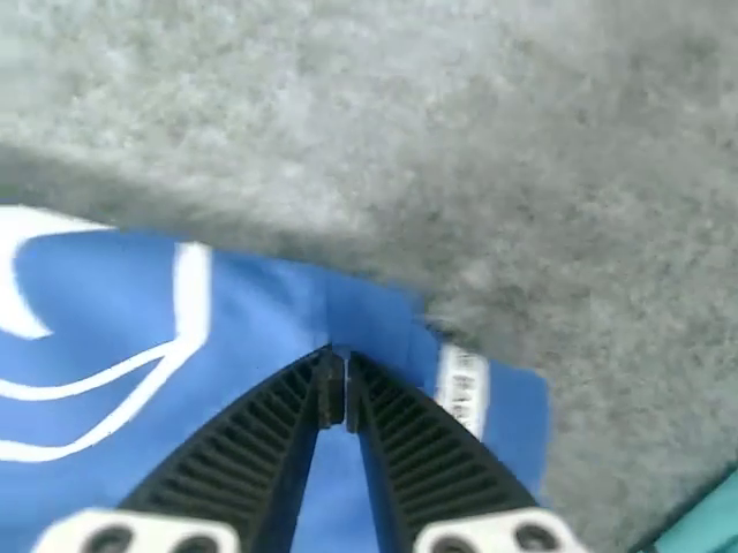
**Of the spot at pixel <619, 514> and the neck label at <461, 393>, which sits deeper in the scene?**
spot at pixel <619, 514>

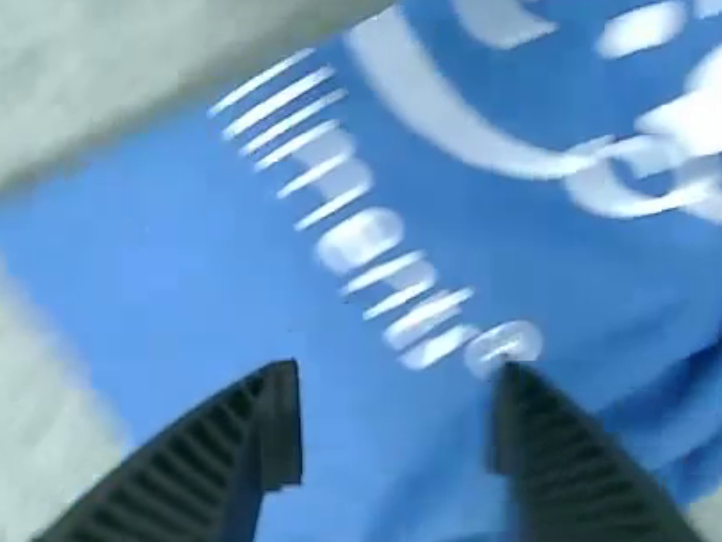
**Of the spot at pixel <721, 510> and the spot at pixel <680, 23>, which sits deeper in the scene?**
spot at pixel <721, 510>

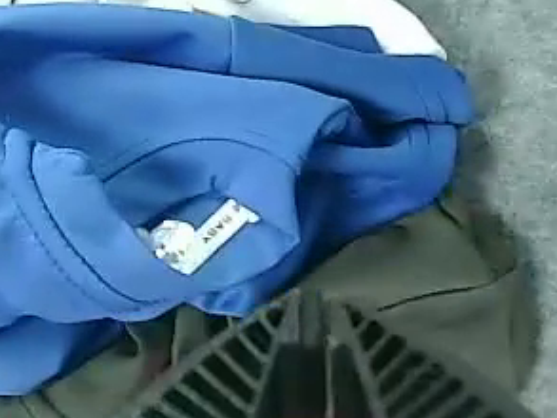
**Of the spot at pixel <499, 44> and the spot at pixel <268, 244>, which sits deeper in the scene?**
spot at pixel <499, 44>

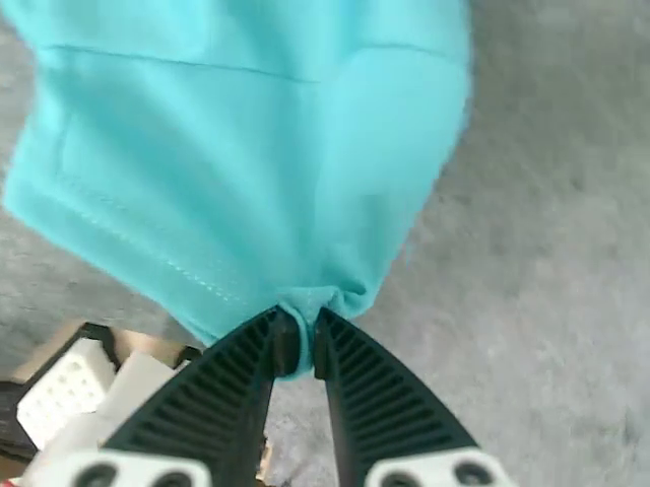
**Of the spot at pixel <542, 224> and the spot at pixel <146, 262>, which sits deeper in the scene?**
spot at pixel <542, 224>

